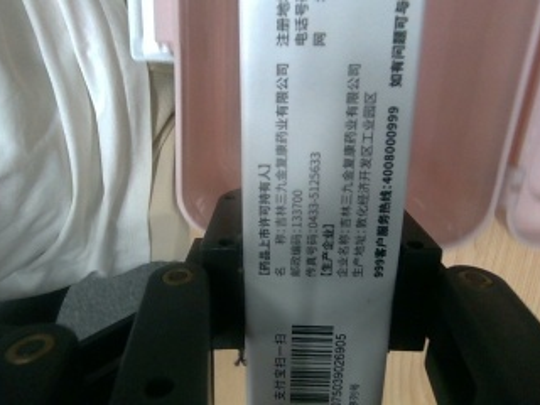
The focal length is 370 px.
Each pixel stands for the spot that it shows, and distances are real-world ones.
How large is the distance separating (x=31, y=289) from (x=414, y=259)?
437mm

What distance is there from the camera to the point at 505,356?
5.3 cm

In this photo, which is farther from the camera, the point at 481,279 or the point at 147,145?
the point at 147,145

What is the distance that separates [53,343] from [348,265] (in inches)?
2.05

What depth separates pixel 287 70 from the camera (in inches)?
2.36

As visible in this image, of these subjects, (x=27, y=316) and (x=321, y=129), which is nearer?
(x=321, y=129)

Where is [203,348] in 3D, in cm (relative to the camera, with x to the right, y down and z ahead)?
(-1.0, 2.2, 5.5)

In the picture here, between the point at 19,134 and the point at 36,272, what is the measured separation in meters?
0.18

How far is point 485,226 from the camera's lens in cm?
18.0

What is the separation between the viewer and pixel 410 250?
0.08 metres

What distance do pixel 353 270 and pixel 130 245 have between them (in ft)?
1.19

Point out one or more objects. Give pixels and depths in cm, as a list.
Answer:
- carton (328, 169): 6.5 cm

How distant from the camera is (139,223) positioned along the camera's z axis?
36.6 centimetres

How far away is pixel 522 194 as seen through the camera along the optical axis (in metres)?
0.20

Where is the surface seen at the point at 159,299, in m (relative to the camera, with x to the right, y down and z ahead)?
(-0.020, 0.018, 0.066)

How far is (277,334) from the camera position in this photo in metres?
0.08

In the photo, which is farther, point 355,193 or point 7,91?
point 7,91

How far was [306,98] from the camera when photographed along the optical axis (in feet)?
0.20
